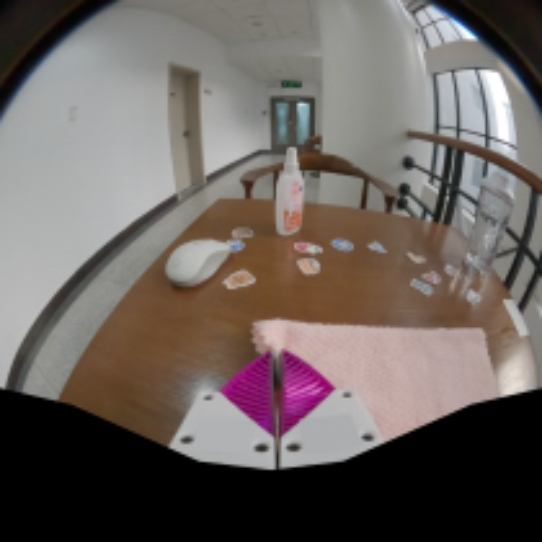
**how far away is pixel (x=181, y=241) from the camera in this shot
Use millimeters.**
385

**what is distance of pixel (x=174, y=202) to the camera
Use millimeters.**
2698

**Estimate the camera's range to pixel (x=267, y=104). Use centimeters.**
557.1

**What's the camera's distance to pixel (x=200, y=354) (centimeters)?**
20.1

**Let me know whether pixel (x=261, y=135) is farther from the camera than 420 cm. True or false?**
True

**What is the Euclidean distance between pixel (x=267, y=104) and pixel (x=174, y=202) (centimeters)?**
523.9

